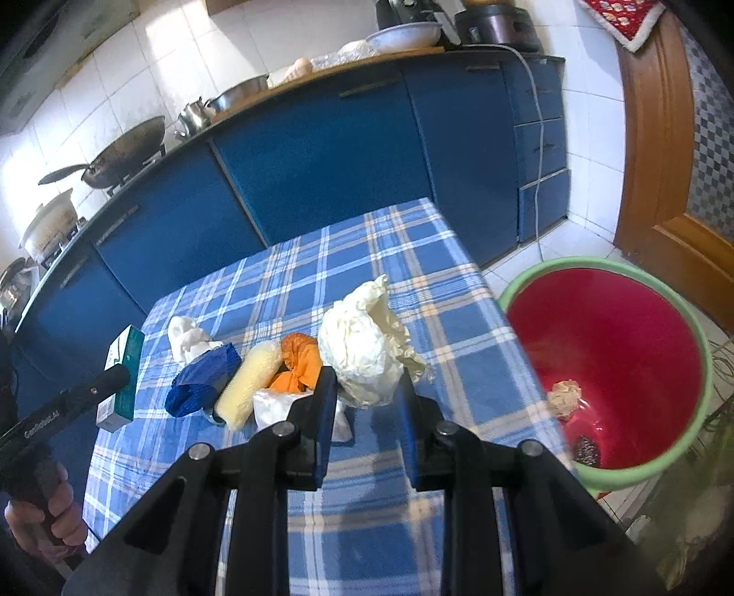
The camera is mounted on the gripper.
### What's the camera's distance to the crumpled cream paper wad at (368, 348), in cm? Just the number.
10.6

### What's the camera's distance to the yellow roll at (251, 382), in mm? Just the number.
209

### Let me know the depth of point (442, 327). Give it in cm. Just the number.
21.9

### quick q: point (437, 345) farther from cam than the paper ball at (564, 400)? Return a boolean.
False

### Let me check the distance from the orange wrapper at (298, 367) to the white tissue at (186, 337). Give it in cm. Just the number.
14.8

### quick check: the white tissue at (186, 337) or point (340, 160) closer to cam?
white tissue at (186, 337)

